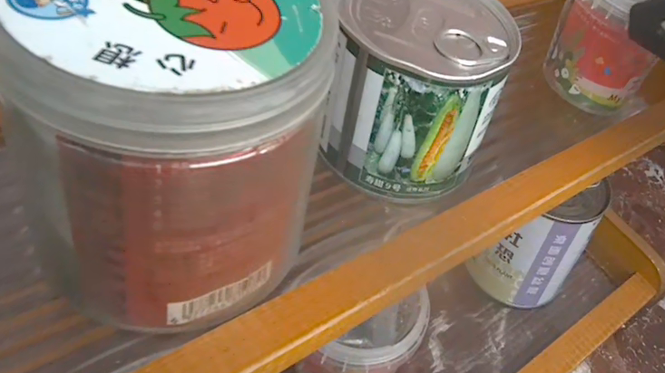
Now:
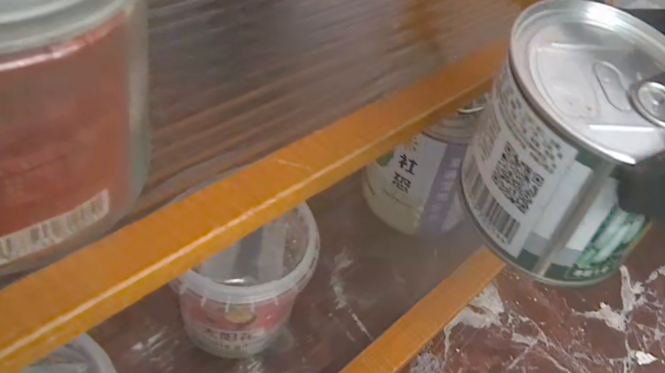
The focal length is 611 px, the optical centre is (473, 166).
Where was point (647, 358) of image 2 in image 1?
out of view
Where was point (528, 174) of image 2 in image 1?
moved
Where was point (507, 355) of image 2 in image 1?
out of view
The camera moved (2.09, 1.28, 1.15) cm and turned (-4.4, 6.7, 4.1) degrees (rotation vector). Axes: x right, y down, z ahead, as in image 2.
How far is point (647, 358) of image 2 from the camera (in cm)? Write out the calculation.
Same point in image 1: out of view, so can't triangulate
Depth by eye ≈ 42.2 cm
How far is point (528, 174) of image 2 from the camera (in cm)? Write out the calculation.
Same point in image 1: it moved, so can't triangulate
Depth by eye ≈ 19.0 cm
